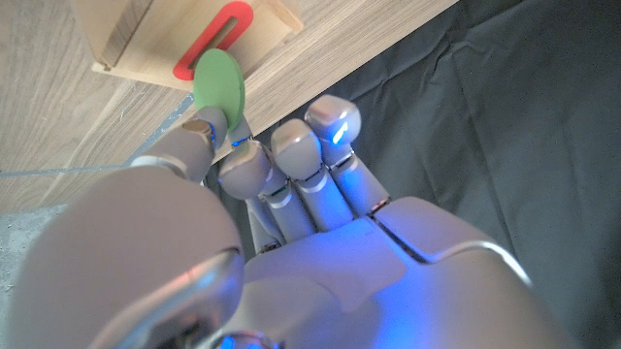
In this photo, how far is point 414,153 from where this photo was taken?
0.450 meters

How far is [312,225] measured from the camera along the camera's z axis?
103 millimetres

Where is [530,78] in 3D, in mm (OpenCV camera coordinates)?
(366, -153, 351)

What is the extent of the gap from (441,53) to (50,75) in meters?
0.547

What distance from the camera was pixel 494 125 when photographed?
38.2 centimetres

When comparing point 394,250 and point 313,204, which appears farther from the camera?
point 313,204

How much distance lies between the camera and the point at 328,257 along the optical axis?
7.2 cm

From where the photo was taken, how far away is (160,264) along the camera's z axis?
4.1 centimetres

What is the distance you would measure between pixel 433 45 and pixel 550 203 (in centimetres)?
32.2

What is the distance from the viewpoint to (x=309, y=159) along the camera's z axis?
0.086m

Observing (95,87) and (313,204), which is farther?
(95,87)

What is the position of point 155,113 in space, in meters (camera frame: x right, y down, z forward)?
(-0.227, -0.092, 0.327)

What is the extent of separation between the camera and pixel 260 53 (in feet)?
0.528

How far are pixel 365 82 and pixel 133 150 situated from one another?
479mm

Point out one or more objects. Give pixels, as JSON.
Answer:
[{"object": "green coin", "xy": [218, 81]}]

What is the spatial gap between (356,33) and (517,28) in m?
0.265

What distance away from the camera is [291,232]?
0.338ft
